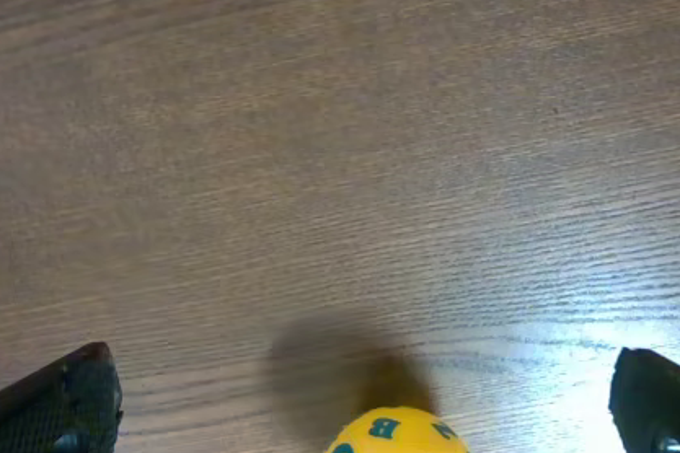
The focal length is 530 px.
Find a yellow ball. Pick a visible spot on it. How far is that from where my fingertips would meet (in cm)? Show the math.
Where the fingertips would meet: pixel (370, 373), depth ~ 9.5 cm
Yellow ball: pixel (397, 442), depth ~ 19.3 cm
Ahead = object depth - fingertip depth = 19.3 - 9.5 = 9.8 cm
Right of the fingertips ~ 0.9 cm
Down from the fingertips ~ 6.2 cm
Total distance = sqrt(ahead**2 + right**2 + down**2) = sqrt(9.8**2 + 0.9**2 + 6.2**2) = 11.6 cm
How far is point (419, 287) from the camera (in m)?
0.227
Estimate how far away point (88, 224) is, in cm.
22.0
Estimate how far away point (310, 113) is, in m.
0.213
